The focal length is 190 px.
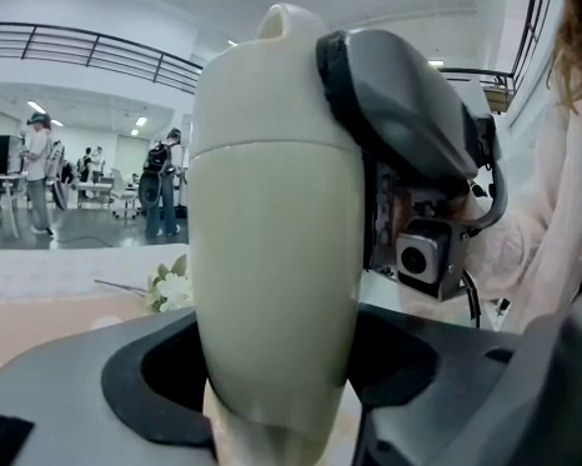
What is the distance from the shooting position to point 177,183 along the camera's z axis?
3.34 m

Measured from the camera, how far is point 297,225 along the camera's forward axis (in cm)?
6.8

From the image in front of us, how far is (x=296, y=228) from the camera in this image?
0.223 feet

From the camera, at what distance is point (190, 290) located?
266 mm
